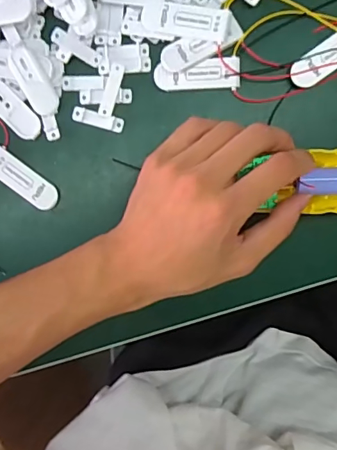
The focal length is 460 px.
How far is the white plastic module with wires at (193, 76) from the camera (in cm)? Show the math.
Endpoints: (153, 75), (239, 71)
Physical size ~ 6.0 cm
Apparent size = sqrt((239 - 153)**2 + (75 - 71)**2) = 86 px
Distance = focal length * physical size / apparent size = 460 * 6.0 / 86 = 32.1 cm
